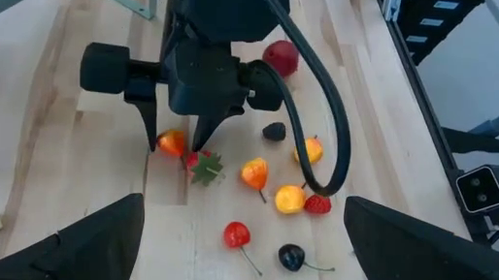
[request] To get my fingers lined up with the dark cherry at pixel x=292, y=257, which way and how far do I move sideways? Tell me briefly.
[reply] 59 millimeters to the right, approximately.
[request] In the wrist-mounted camera's frame, is an up or a down shift needed to point at the dark cherry at pixel x=292, y=257? Tell me briefly.
[reply] In the picture, down.
[request] Along the approach direction, how far must the gripper still advance to reach the dark cherry at pixel x=292, y=257? Tell me briefly.
[reply] Something like 147 millimeters.
